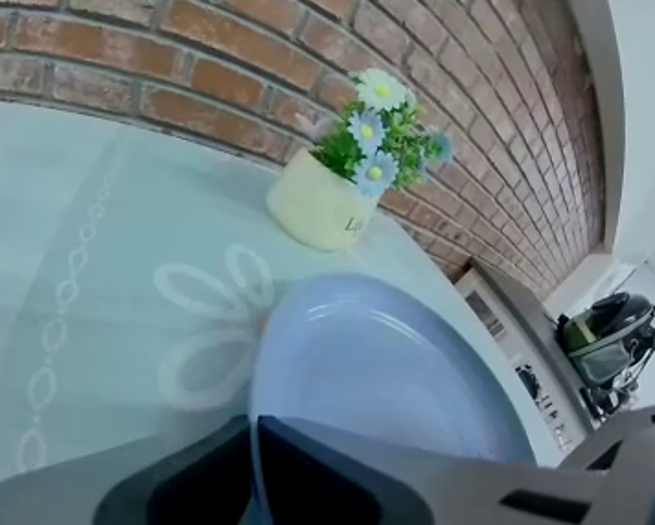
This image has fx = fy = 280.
Let me check the distance from the plate at (394, 378) to the spot at (424, 354). [millimeters]
=> 51
Less than 80 mm from the camera: is that where the plate at (394, 378) is? (Y/N)
=> N.
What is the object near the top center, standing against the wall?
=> A small cream pot of daisy-like flowers
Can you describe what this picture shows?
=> A gripper is at the edge of a bluish plate on a pale green covered table, with a small pot of flowers behind it and a brick wall in the background.
What's the straight distance from the spot at (363, 39) over to the spot at (72, 128)? [millimeters]
=> 422
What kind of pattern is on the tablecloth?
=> It has pale looped petal shapes and a chain-like line of small ovals.
